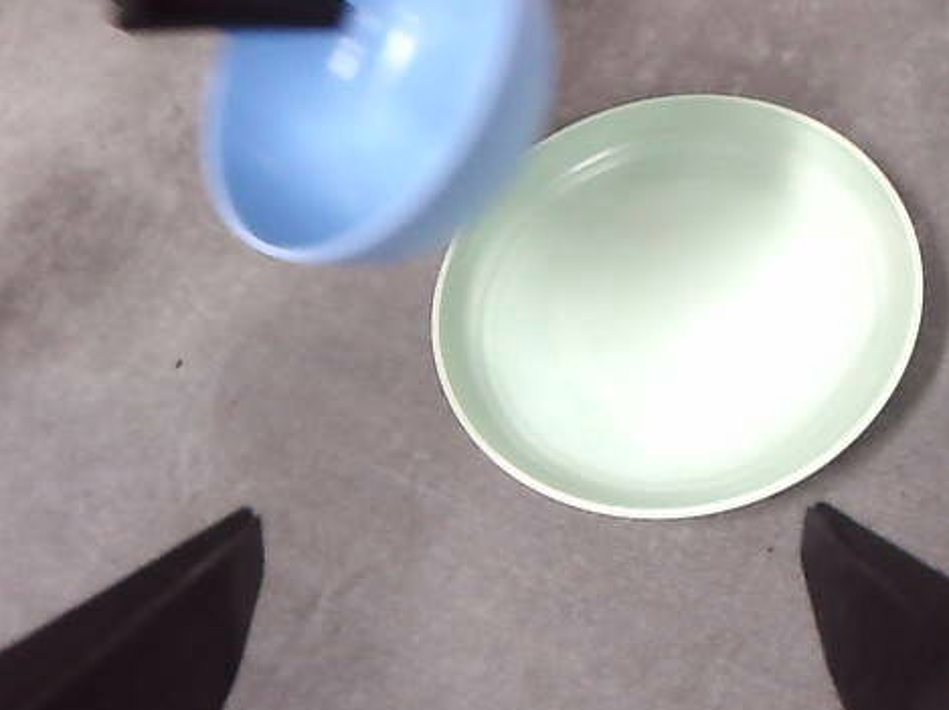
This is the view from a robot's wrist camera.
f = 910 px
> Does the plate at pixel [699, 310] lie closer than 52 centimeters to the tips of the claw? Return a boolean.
True
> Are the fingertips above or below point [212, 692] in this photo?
Above
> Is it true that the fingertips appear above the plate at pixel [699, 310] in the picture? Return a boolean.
False
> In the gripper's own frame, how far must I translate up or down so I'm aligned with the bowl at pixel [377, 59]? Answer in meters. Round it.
0.04 meters up
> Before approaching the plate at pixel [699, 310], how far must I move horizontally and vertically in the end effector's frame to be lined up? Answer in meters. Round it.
0.07 meters to the right / 0.07 meters down
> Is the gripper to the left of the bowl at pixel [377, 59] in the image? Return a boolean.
False
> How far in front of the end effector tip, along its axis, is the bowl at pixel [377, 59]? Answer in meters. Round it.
~0.28 meters
